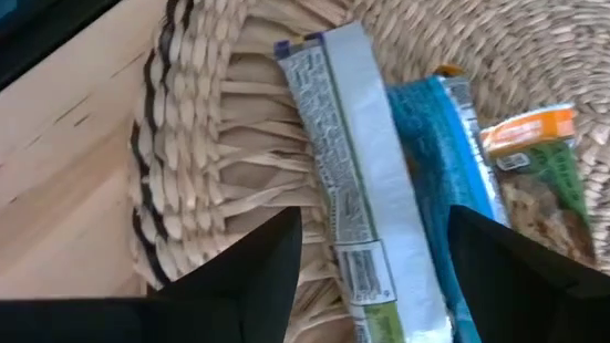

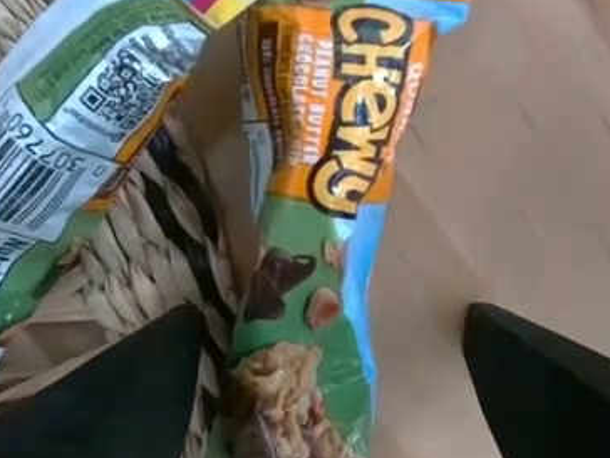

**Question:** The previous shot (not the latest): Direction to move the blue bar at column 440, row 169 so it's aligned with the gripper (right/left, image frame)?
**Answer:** Left

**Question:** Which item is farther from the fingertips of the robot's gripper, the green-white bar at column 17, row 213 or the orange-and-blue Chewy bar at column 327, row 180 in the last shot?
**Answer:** The green-white bar

